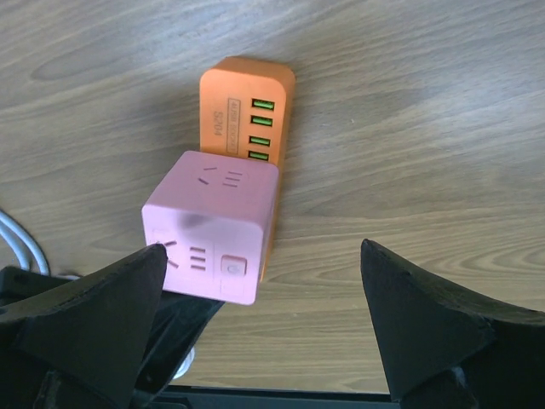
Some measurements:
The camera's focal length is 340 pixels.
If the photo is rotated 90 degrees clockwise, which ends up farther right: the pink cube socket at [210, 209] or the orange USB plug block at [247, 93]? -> the orange USB plug block
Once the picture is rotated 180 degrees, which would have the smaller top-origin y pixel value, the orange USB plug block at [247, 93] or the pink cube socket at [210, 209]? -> the pink cube socket
